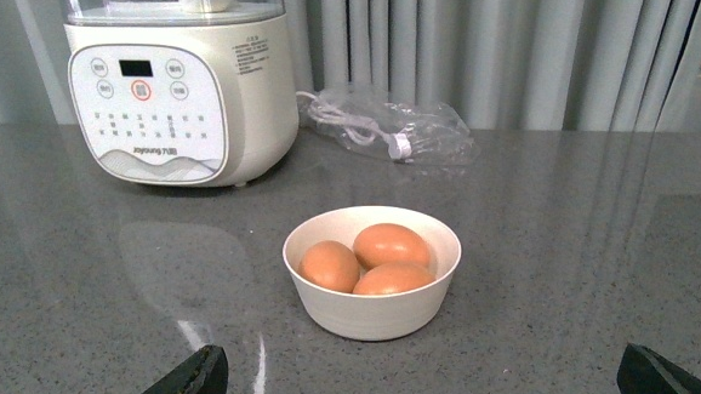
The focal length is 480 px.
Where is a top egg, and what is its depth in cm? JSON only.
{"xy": [382, 244], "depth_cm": 34.4}
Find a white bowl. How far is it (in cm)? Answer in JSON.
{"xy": [391, 317], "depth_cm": 28.8}
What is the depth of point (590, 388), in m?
0.274
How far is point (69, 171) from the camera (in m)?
0.575
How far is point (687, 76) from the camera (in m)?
0.671
